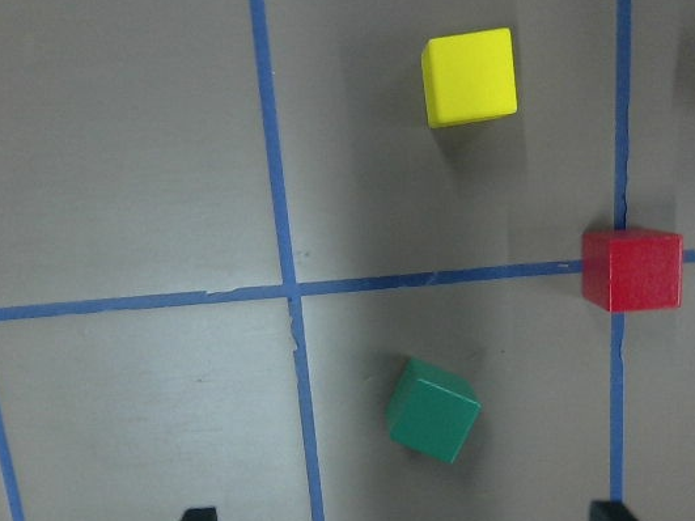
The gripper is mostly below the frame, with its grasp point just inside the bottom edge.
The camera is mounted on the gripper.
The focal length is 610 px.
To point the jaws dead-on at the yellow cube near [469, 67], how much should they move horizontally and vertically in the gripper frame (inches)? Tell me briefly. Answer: You'd move 2.2in right and 6.8in up.
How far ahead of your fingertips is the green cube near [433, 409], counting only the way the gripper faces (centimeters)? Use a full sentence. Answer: Along where the gripper points, the separation between its tips and the green cube near [433, 409] is 25.0cm.
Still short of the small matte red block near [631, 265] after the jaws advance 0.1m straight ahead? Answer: yes
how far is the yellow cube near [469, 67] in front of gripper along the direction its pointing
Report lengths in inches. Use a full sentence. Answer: Along the tool axis, the yellow cube near [469, 67] sits beyond the tool tip by 9.0in.
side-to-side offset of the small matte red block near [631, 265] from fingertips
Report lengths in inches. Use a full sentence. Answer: The sideways correction needed to align the end effector with the small matte red block near [631, 265] is 6.6in right.
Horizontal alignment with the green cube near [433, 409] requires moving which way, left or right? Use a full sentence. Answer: Horizontally, the green cube near [433, 409] is offset from the gripper to the right.
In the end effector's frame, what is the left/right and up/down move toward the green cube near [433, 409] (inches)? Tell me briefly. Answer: It's 1.6in right and 1.8in down in the gripper's frame.
